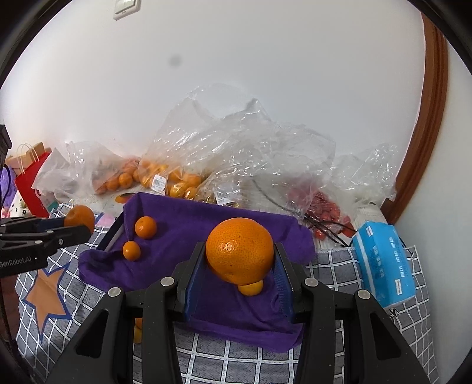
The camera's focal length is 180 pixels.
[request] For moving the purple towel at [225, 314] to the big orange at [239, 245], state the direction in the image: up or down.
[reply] up
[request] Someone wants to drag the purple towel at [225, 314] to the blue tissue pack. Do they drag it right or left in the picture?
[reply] right
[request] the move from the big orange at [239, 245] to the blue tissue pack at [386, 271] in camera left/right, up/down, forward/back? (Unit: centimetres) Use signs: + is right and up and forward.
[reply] [+21.8, -8.1, +9.4]
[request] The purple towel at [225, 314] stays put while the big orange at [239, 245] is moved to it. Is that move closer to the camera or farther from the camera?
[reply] farther
